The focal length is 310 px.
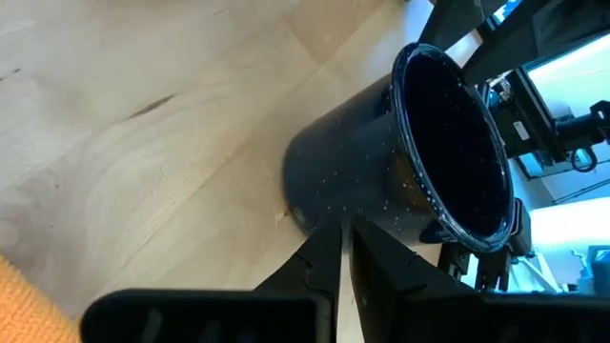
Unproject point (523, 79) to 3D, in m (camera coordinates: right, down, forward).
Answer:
(0.409, -0.181, 0.579)

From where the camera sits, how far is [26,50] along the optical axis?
4.82 inches

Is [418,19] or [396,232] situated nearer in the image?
[396,232]

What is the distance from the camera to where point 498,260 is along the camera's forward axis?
0.253 meters

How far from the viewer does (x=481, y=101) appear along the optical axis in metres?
0.177

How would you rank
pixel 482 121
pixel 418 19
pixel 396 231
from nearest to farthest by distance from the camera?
pixel 396 231, pixel 482 121, pixel 418 19

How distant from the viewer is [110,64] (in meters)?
0.141

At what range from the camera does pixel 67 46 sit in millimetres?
132

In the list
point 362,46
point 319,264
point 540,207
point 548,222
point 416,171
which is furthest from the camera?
point 540,207

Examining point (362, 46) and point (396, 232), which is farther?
point (362, 46)

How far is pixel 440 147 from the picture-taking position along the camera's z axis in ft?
0.620

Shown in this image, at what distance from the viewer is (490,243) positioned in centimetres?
13.3

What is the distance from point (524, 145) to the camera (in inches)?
24.92

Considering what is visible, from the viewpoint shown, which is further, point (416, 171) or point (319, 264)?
point (416, 171)

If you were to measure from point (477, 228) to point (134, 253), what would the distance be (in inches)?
6.11

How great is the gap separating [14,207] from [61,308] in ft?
0.130

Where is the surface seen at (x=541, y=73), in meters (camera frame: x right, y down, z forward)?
(2.062, -0.891, 2.690)

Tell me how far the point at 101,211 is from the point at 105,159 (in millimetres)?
22

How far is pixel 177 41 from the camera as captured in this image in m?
0.166

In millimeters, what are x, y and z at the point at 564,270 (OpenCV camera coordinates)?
(1912, 708, 2272)

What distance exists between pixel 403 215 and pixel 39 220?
140 mm

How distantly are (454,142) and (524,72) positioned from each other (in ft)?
1.801

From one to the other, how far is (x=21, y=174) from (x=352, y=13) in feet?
0.916
